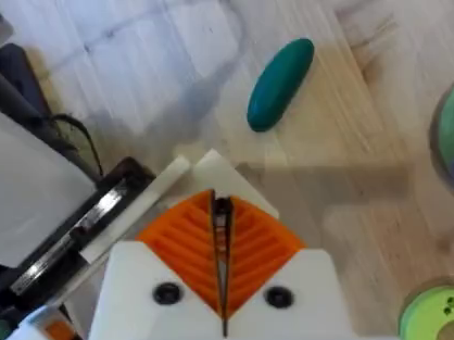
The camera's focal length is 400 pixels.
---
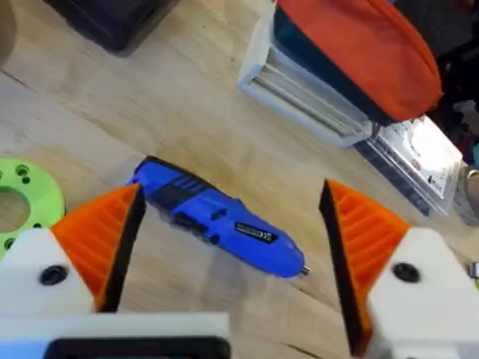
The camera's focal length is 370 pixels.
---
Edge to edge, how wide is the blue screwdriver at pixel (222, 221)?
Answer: about 5.0 centimetres
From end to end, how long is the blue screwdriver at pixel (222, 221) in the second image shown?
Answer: about 20.2 centimetres
